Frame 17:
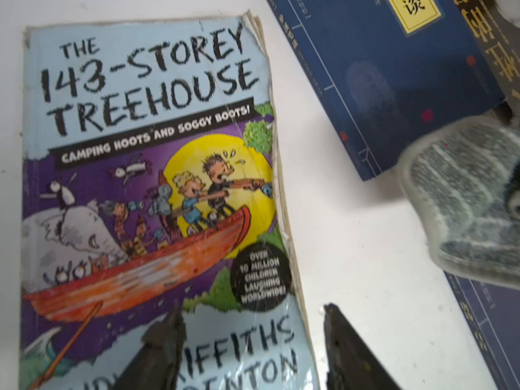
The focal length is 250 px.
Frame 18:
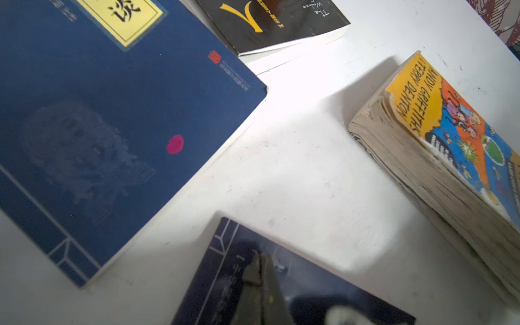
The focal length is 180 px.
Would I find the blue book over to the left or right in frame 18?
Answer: left
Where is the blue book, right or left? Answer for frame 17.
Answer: right
